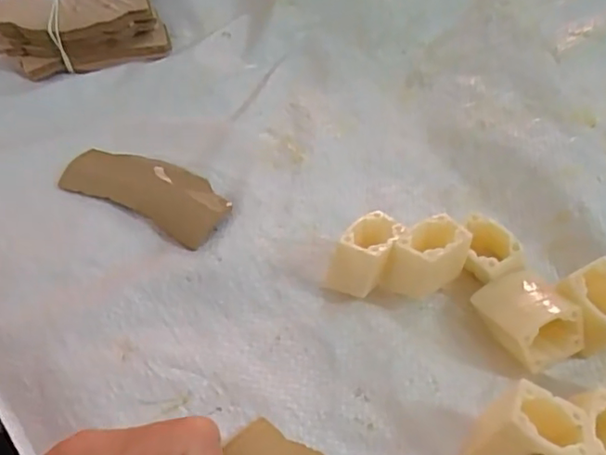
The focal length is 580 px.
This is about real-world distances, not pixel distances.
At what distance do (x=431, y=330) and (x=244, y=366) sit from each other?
10.1 cm

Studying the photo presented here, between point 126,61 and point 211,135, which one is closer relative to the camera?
point 211,135

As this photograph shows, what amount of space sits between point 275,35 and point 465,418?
327 mm

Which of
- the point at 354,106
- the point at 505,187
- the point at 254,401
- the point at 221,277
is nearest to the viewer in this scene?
the point at 254,401

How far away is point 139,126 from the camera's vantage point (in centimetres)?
39.9

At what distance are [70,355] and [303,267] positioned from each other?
13.3cm

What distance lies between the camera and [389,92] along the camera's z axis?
43.5cm

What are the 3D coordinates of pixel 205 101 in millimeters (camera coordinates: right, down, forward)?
(-72, -93, 423)

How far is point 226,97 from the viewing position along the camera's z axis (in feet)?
1.396

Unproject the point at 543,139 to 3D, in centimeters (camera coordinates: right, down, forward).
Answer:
(15.5, -5.7, 38.2)

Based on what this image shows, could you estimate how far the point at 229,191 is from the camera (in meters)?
0.365

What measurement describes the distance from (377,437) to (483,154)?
0.673ft

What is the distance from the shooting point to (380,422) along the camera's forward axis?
11.02 inches

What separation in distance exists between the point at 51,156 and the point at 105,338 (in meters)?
0.147

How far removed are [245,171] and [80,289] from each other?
0.417ft

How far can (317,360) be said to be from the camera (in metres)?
0.302

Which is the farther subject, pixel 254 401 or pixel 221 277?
pixel 221 277

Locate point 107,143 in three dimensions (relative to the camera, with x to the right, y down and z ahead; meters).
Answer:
(-0.133, -0.057, 0.386)

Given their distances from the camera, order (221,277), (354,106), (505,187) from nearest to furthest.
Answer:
1. (221,277)
2. (505,187)
3. (354,106)

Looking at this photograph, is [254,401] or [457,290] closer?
[254,401]

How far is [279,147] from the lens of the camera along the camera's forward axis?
0.389 metres

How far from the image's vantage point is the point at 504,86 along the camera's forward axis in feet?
1.373

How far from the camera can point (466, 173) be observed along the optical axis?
38.9cm
